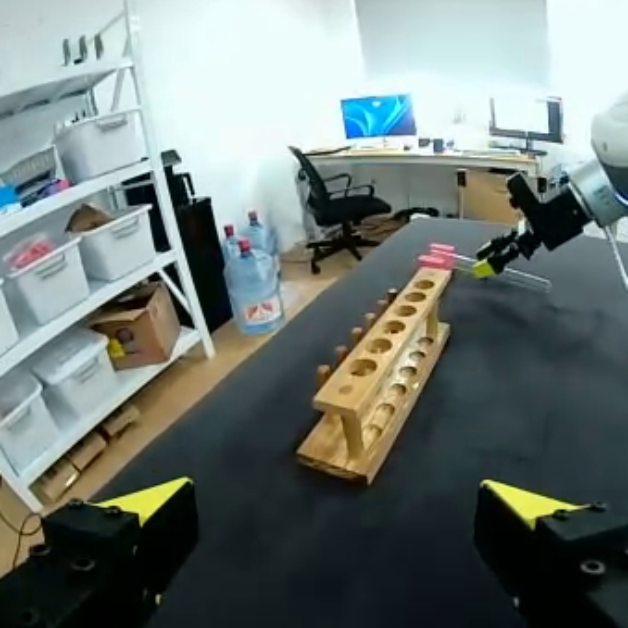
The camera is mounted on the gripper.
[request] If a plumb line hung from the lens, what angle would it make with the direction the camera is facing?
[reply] approximately 62 deg
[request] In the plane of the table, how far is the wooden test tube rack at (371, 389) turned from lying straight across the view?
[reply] approximately 58 deg
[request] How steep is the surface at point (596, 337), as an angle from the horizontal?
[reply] approximately 0 deg
